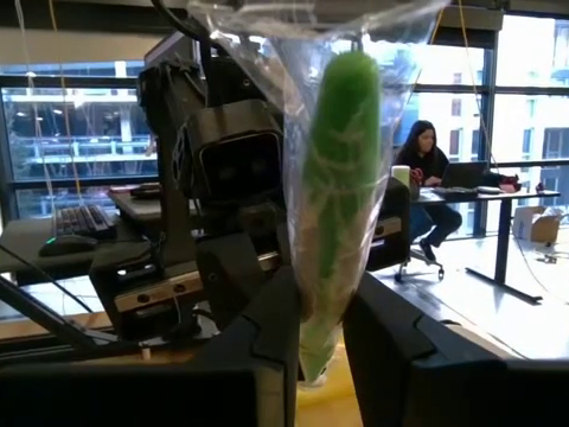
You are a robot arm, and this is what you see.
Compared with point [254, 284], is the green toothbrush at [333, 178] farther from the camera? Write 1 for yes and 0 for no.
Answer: 0
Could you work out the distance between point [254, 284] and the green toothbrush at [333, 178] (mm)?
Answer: 124 millimetres
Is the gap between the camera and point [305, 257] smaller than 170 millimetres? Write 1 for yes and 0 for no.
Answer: 1
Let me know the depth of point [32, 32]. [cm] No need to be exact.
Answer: 289 centimetres
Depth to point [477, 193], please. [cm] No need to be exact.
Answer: 250 centimetres
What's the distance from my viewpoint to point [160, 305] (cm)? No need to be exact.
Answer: 22 centimetres
